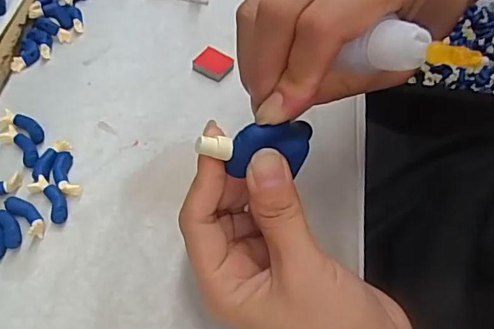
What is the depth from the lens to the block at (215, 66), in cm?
30.8
